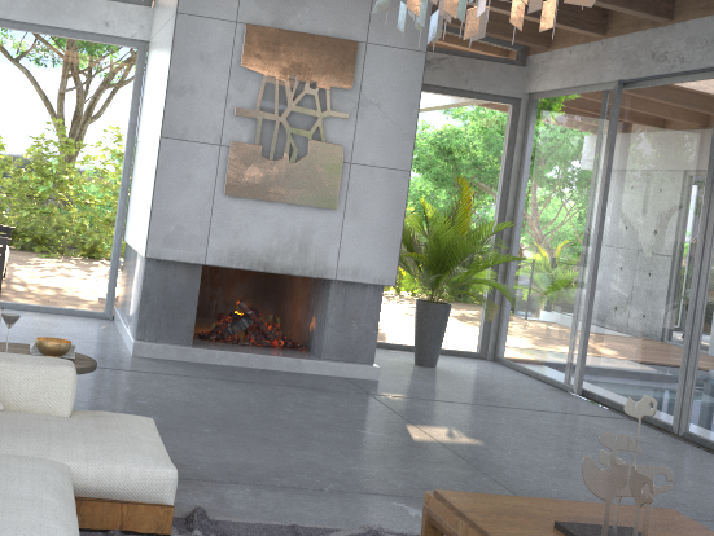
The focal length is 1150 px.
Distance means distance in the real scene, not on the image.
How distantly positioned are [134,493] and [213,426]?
229 centimetres

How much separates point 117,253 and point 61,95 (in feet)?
5.20

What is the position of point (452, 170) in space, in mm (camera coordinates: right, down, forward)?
(962, -992, 11700)

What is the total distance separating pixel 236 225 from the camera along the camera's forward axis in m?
8.97

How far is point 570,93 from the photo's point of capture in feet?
35.7

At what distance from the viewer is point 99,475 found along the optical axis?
4.33m

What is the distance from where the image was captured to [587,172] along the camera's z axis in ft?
34.2

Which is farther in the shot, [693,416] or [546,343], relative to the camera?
[546,343]

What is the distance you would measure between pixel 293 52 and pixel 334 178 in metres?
1.04

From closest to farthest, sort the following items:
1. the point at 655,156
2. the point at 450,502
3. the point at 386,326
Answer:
the point at 450,502 → the point at 655,156 → the point at 386,326

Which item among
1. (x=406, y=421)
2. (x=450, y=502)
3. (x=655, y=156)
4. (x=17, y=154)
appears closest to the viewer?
(x=450, y=502)

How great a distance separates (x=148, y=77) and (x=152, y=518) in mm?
6625

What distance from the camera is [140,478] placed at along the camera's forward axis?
437 cm

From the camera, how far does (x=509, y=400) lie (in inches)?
368

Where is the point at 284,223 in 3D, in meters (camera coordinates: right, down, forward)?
(-0.58, -0.35, 9.07)

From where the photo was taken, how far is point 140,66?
422 inches

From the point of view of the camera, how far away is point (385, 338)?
11.7 metres

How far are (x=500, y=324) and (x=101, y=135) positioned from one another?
4.42 m

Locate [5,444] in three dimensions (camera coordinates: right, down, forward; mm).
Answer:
(-1335, 675, 4314)

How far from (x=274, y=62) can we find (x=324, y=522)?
187 inches

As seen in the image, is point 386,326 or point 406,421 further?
point 386,326

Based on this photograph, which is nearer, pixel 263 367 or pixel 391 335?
pixel 263 367

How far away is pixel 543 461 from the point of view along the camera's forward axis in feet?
23.2
